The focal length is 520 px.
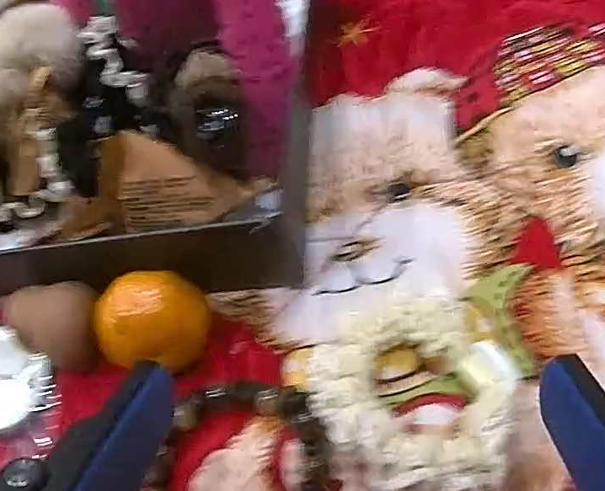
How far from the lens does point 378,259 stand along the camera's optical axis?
0.617ft

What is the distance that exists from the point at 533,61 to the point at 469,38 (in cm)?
3.8

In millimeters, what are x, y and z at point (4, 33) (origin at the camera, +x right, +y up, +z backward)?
(-143, 96, -200)

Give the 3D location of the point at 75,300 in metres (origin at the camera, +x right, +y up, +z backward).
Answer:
(-0.085, -0.021, -0.181)

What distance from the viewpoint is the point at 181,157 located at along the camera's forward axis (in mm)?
177

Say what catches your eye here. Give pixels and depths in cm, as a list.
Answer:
- cream scrunchie (413, 413): 15.2 cm

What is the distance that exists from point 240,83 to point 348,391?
11.7 centimetres

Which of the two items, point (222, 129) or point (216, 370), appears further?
point (216, 370)

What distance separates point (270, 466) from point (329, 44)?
210 millimetres

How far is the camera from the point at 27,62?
20.3 cm

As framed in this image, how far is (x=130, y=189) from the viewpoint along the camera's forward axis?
0.173m

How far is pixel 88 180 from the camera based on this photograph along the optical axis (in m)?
0.185

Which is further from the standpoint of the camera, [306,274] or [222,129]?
[306,274]

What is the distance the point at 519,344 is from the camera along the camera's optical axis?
15.3cm

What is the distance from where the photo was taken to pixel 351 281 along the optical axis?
0.186m

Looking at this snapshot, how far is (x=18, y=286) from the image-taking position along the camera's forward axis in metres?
0.206

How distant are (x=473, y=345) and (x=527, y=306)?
2.7 cm

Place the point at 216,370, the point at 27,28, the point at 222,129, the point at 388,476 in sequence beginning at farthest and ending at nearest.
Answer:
the point at 27,28, the point at 216,370, the point at 222,129, the point at 388,476
